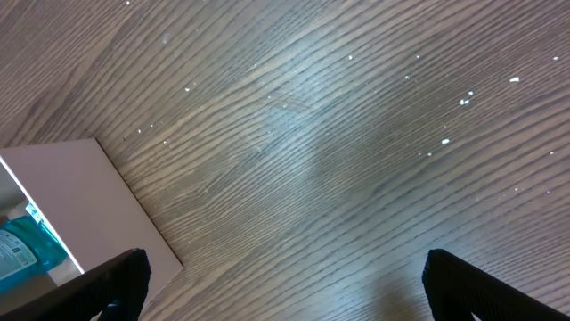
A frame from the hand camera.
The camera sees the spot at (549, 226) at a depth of 259 millimetres.
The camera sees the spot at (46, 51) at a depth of 330 millimetres.
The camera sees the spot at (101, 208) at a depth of 290 millimetres.
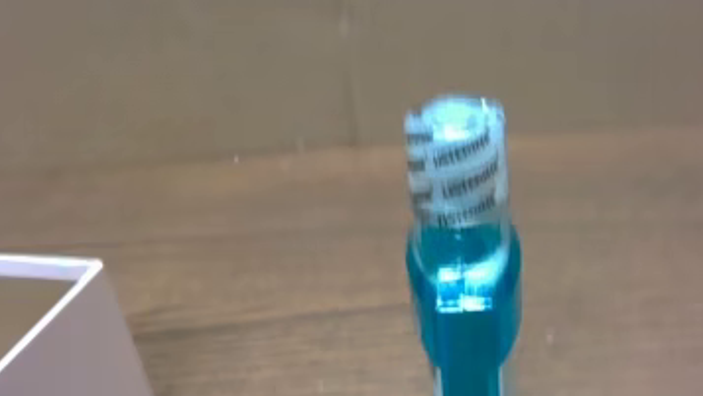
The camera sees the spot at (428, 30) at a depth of 564 millimetres.
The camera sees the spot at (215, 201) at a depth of 564 millimetres.
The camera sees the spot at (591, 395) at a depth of 317 millimetres.
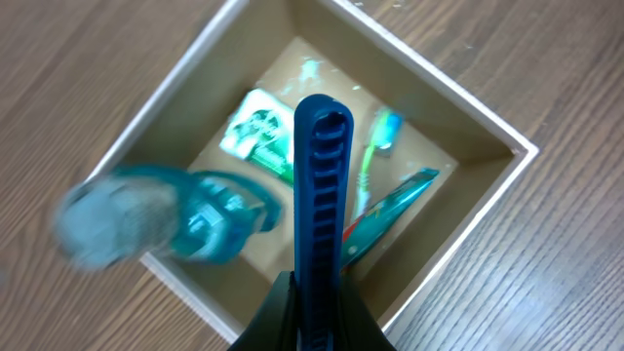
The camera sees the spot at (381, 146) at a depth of 264 millimetres.
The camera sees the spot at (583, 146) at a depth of 257 millimetres.
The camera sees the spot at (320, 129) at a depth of 63 millimetres.
